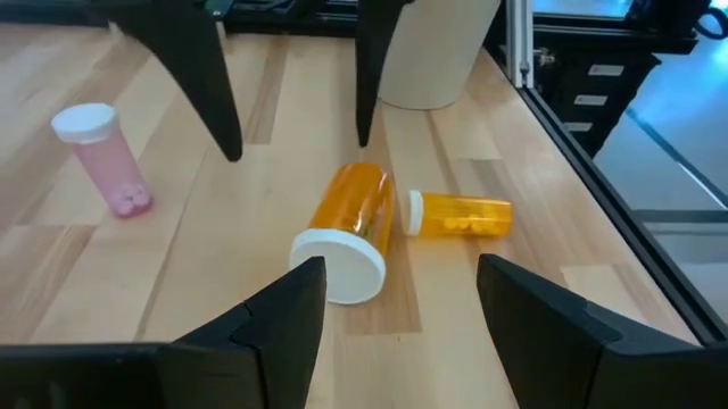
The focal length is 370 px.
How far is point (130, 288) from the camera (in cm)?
18.3
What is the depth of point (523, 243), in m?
0.22
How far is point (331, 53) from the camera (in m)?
0.40
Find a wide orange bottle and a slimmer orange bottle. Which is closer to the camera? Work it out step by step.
Wide orange bottle: at (345, 236), depth ≈ 16.1 cm
Slimmer orange bottle: at (444, 214), depth ≈ 21.2 cm
Depths: 16.1 < 21.2
Answer: wide orange bottle
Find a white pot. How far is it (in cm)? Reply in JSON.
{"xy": [444, 26], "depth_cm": 27.4}
